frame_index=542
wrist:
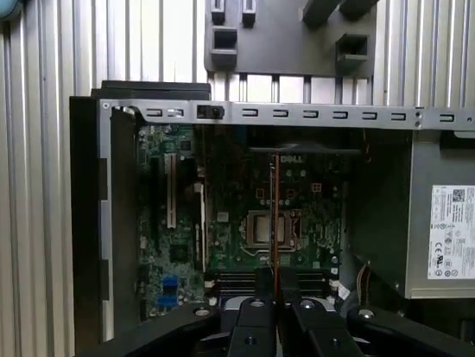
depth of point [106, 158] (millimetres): 253
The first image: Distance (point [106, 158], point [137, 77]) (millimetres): 189
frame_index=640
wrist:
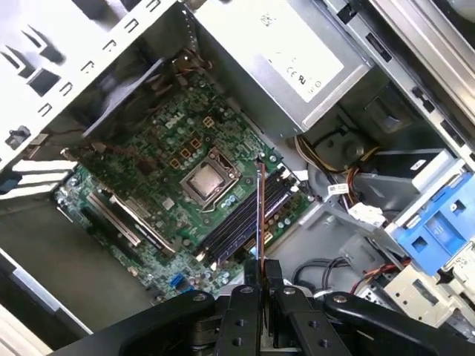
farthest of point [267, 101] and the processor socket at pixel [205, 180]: processor socket at pixel [205, 180]
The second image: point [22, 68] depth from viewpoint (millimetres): 345
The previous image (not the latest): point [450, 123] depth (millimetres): 250
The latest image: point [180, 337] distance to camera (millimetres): 97
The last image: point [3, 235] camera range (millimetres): 270
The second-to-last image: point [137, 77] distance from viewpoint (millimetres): 409
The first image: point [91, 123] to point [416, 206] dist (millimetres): 258
